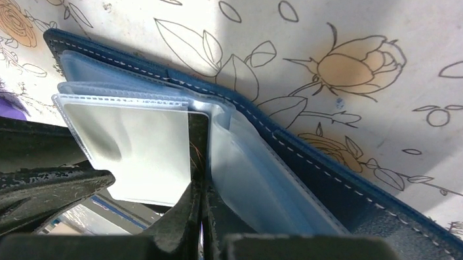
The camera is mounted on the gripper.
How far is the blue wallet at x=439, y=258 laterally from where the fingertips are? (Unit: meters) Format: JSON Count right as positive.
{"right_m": 0.071}
